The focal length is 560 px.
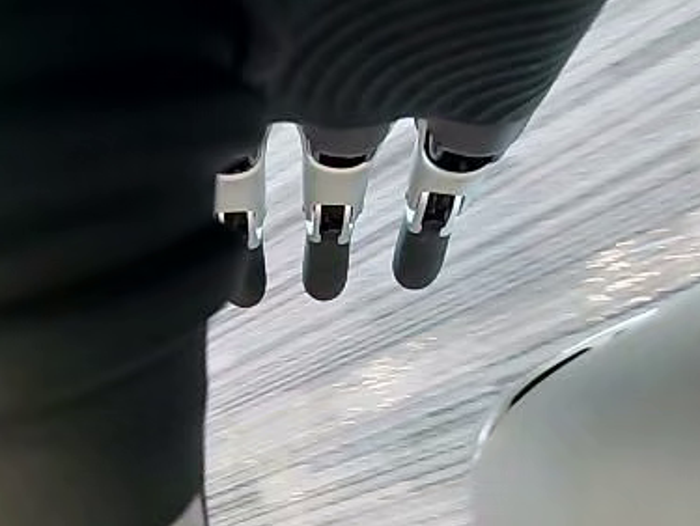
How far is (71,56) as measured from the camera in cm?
4.4

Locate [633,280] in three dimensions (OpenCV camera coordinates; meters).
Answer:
(0.245, 0.018, 0.526)

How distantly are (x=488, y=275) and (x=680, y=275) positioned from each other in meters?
0.15

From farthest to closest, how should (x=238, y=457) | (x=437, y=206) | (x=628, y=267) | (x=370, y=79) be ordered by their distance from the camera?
(x=238, y=457) > (x=628, y=267) > (x=437, y=206) > (x=370, y=79)

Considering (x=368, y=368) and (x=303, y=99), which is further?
(x=368, y=368)

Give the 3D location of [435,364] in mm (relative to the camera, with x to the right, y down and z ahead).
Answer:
(87, 104, 577)

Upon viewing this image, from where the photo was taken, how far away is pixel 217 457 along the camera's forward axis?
665 mm

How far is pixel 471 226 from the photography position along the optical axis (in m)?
0.58

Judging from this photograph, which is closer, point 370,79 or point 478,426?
point 370,79

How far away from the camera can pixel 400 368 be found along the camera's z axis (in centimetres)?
59.0

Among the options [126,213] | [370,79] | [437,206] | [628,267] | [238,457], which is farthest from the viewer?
[238,457]

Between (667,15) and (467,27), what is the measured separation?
557 mm

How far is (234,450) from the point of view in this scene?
652 millimetres

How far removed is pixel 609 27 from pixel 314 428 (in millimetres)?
474

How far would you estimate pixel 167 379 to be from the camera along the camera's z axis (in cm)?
5.7

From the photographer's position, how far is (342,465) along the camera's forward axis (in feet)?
1.96

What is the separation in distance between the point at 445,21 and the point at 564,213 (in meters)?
0.51

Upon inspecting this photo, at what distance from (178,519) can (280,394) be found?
58.6cm

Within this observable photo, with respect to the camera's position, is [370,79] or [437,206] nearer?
[370,79]

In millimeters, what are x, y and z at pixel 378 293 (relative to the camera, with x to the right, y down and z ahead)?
(29, 34, 610)

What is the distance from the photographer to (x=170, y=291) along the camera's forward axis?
5.5 cm

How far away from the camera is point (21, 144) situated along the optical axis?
0.04 metres

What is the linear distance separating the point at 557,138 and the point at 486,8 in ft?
1.72
